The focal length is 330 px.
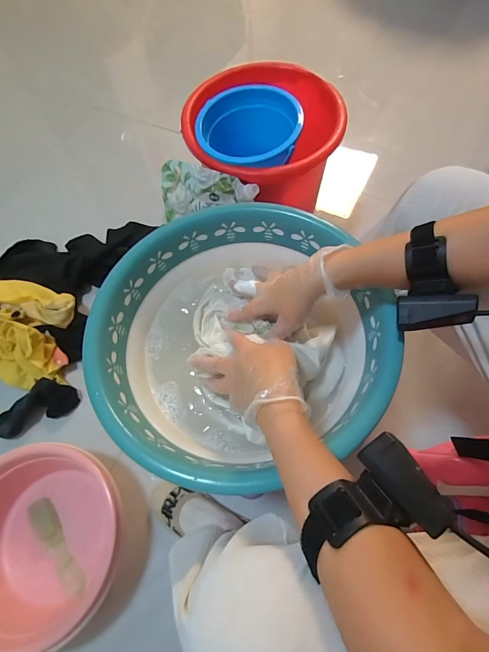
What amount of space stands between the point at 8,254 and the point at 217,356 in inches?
28.70

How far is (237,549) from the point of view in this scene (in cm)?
26.0

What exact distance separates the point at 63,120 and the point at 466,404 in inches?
61.08

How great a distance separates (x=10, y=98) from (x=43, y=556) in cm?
140.6

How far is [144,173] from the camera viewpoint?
1.40m

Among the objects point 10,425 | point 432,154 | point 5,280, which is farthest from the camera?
point 432,154

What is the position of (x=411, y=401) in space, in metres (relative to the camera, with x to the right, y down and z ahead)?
(0.353, 0.159, 0.668)

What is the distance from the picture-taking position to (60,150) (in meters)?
1.31

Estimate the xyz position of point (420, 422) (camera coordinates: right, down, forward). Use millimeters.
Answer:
(364, 200, 651)

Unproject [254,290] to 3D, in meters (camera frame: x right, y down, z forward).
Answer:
(0.015, -0.048, 0.452)

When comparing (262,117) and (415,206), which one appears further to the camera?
(262,117)

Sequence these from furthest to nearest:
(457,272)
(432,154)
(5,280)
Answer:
(432,154) → (5,280) → (457,272)

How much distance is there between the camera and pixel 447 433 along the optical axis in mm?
626

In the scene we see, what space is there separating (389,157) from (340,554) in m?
1.29

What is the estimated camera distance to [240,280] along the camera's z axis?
50.1 cm

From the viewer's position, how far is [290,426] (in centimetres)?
26.6

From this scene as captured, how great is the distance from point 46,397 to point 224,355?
0.54 metres

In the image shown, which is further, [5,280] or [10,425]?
[5,280]

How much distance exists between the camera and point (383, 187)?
1.23 meters

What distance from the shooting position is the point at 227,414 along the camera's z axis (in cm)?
43.9

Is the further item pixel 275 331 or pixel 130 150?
pixel 130 150

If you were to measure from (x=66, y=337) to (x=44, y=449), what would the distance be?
0.945 ft

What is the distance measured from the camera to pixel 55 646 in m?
0.49
